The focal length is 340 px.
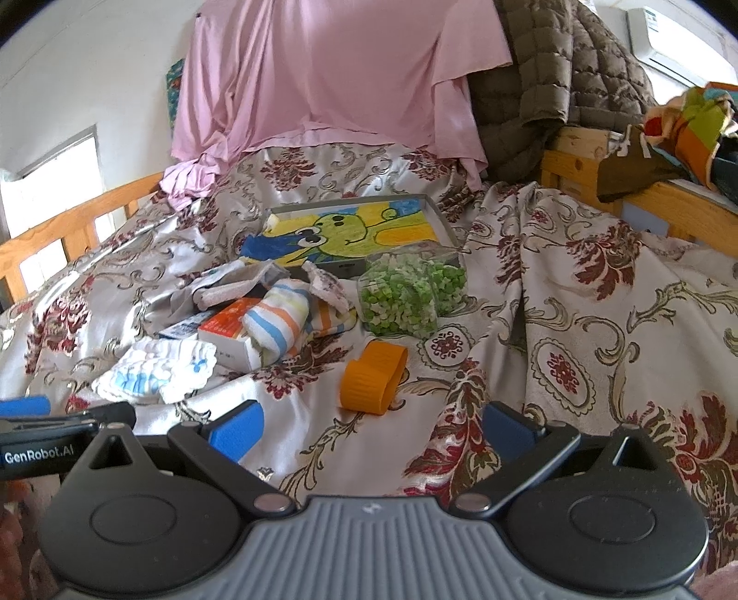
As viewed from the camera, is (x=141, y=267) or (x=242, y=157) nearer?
(x=141, y=267)

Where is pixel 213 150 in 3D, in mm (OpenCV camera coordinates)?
(-560, -599, 995)

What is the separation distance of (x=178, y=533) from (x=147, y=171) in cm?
167.1

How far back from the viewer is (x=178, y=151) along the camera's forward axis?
1065 mm

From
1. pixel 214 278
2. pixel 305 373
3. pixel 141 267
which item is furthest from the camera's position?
pixel 141 267

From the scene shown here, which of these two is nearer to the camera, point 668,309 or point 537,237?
point 668,309

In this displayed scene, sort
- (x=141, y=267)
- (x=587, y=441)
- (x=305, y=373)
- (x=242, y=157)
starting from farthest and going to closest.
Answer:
(x=242, y=157), (x=141, y=267), (x=305, y=373), (x=587, y=441)

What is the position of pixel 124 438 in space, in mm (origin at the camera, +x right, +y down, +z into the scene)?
(-64, 30, 66)

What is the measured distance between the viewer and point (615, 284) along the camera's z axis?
31.9 cm

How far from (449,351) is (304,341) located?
0.17m

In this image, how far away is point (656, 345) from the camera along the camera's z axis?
21.4 cm

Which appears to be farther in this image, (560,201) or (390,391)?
(560,201)

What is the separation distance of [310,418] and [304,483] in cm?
7.0

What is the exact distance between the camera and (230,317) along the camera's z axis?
37.3cm

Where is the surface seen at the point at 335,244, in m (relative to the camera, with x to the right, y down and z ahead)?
(-0.073, -0.145, 0.630)

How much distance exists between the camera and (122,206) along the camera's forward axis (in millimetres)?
700

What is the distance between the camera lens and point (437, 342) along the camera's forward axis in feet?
1.26

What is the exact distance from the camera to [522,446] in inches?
3.69

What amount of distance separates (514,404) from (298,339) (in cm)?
24.2

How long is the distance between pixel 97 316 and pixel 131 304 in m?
0.06

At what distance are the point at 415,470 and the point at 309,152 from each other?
2.854 feet

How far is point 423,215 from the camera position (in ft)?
2.27

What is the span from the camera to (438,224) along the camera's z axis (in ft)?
2.08
